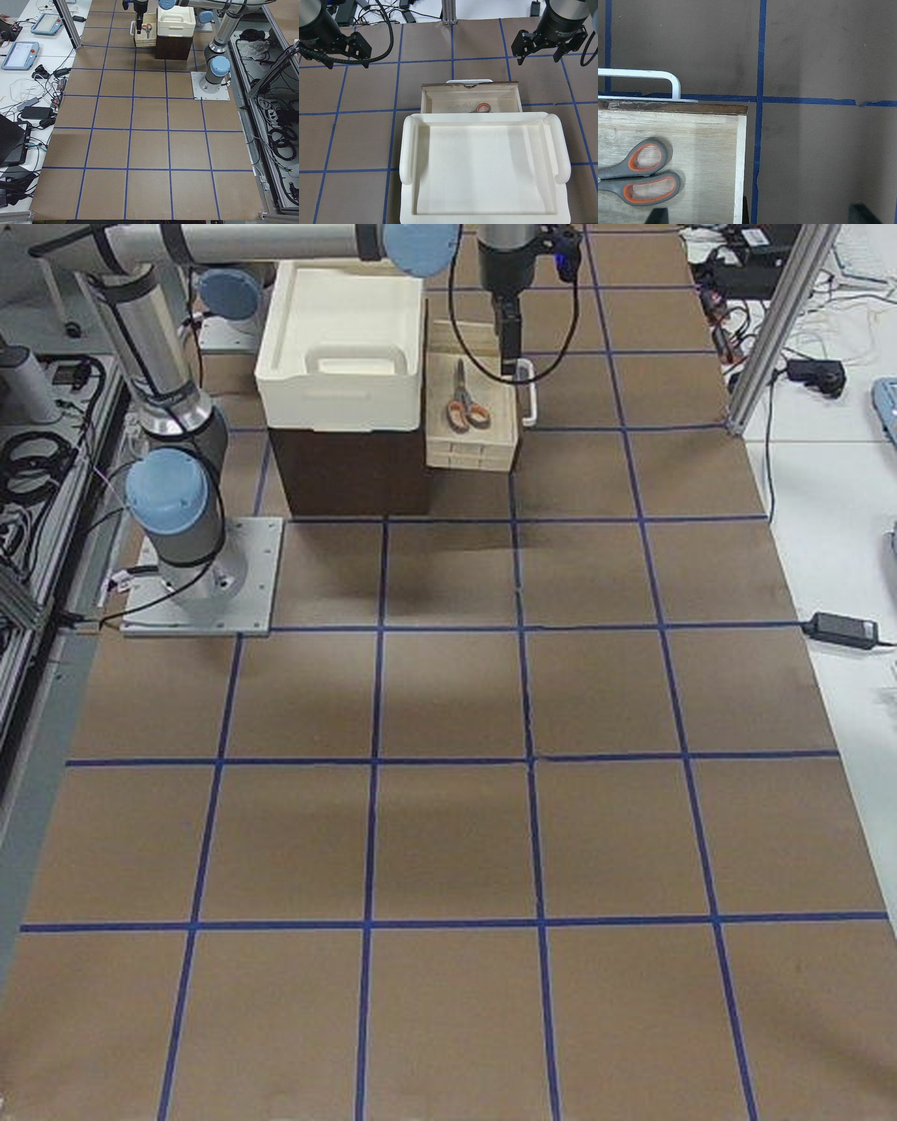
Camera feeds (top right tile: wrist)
d(the scissors seen at x=626, y=181, point x=779, y=33)	307 millimeters.
point x=744, y=13 z distance from camera	458 millimeters.
distance between point x=730, y=150 and point x=671, y=166	76 millimeters.
camera-to-point x=779, y=33 distance	463 millimeters.
sensor-to-scissors seen at x=626, y=181 distance	355 millimeters.
point x=895, y=74 to point x=837, y=126 dist	125 millimeters.
farther from camera (point x=730, y=150 vs point x=624, y=91)	Point x=624, y=91.
